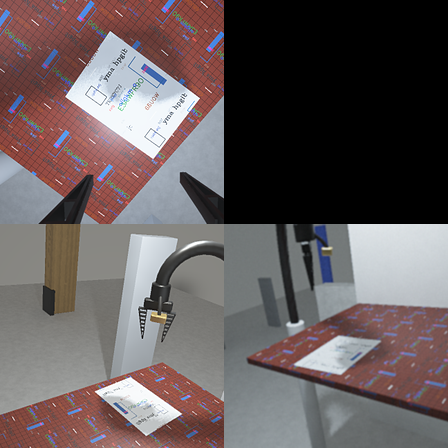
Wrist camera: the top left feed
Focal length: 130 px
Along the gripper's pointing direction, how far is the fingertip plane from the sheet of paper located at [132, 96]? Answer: Around 25.7 centimeters to go.
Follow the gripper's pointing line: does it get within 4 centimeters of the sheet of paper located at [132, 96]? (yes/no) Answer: no
